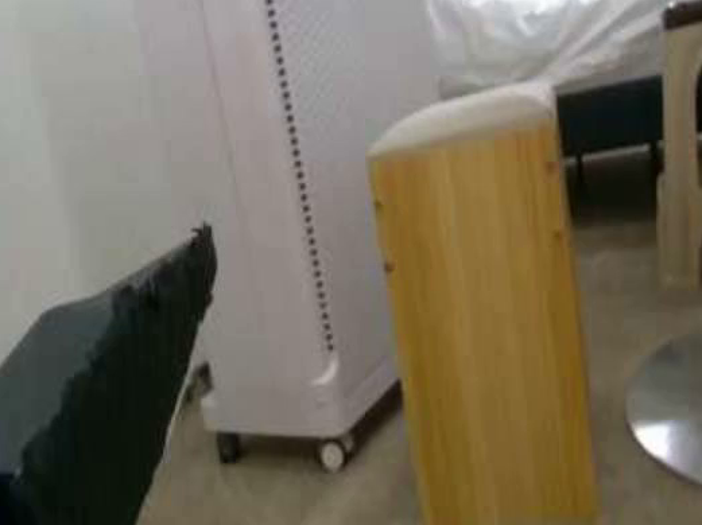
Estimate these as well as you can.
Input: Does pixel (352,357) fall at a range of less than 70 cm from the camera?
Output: Nope
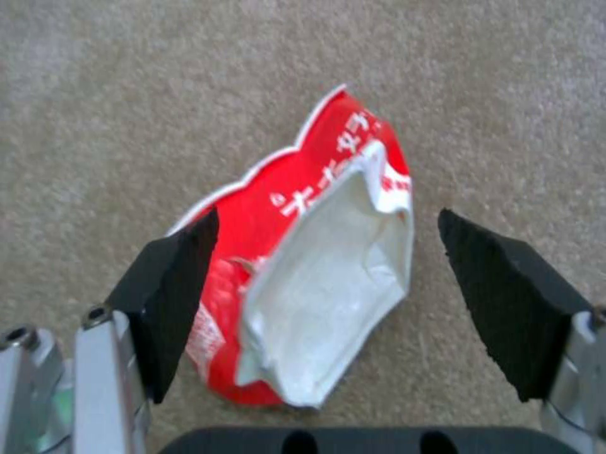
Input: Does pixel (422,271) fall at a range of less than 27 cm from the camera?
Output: Yep
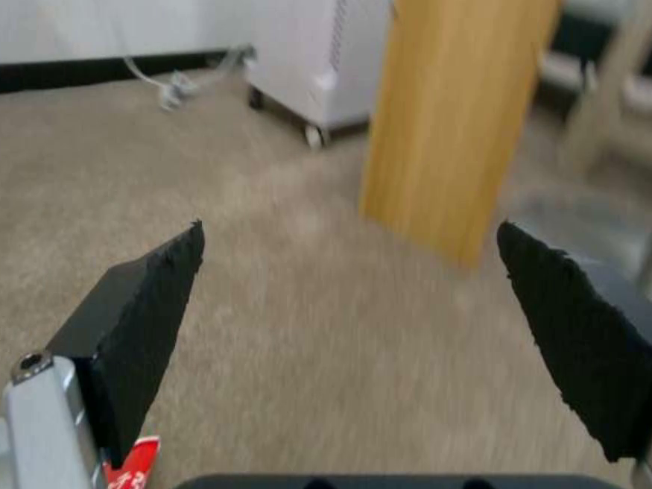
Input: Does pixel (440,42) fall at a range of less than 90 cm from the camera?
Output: Yep
